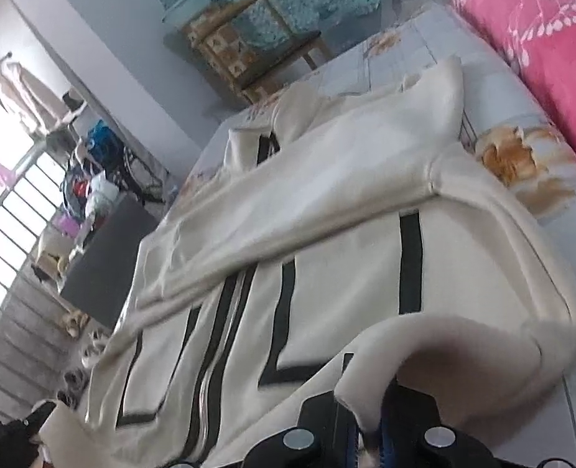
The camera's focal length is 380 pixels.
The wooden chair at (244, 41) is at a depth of 193.3 cm.
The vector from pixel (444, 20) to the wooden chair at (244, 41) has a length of 167.1 cm.
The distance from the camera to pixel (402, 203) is 26.9 cm.
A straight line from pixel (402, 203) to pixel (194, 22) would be 192.9 cm long.
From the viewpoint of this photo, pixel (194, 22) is 175.0 cm away.
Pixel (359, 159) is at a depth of 32.0 cm.
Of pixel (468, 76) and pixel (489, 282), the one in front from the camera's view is pixel (489, 282).
